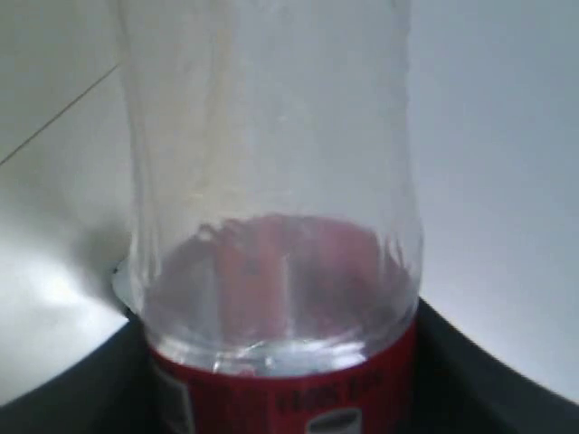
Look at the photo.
The estimated depth of the surface at (541, 418) from the camera is 6.9 cm.
The Euclidean distance from the surface at (59, 62) to the surface at (73, 368) measures 45.2 cm.
The surface at (61, 413) is at a depth of 7.4 cm.
